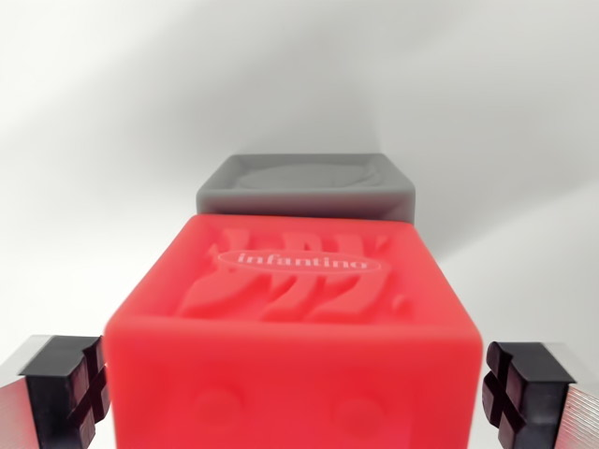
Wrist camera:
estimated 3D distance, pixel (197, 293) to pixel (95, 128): 11cm
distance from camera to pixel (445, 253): 18cm
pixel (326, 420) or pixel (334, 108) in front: Pixel (326, 420)
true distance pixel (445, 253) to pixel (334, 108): 7cm
